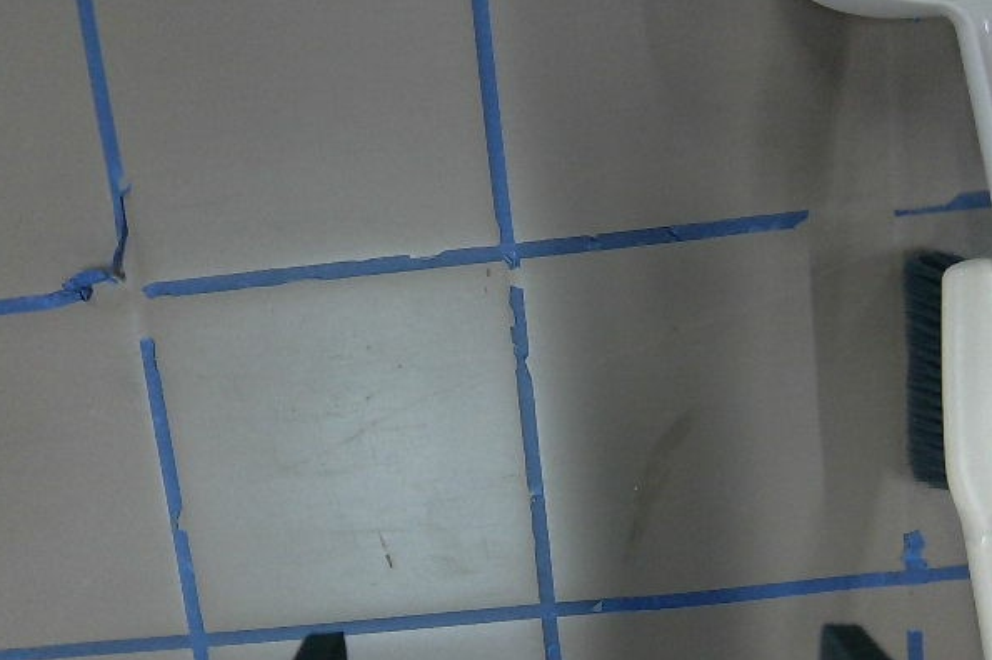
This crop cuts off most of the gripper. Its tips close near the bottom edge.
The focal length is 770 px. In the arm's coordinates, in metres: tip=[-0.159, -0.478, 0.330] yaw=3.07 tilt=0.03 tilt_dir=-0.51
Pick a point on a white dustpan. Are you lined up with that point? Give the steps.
White dustpan: at (986, 2)
Going straight down, the gripper lands at: (554, 408)
Gap right in the image ≈ 0.224 m
Gap up in the image ≈ 0.217 m
Image right, in the arm's axes = (cos(yaw), sin(yaw)) = (cos(3.07), sin(3.07)) = (-0.997, 0.072)
Image up, in the arm's axes = (-sin(yaw), cos(yaw)) = (-0.072, -0.997)
Move = gap right × image right + gap up × image up = 0.224 × (-0.997, 0.072) + 0.217 × (-0.072, -0.997) = (-0.239, -0.200) m
Target = tip + move = (-0.159, -0.478) + (-0.239, -0.200) = (-0.398, -0.678) m
Distance to move = √((-0.239)² + (-0.200)²) = 0.312 m
Lined up (within 0.02 m)? 0.312 ≥ 0.02, so no
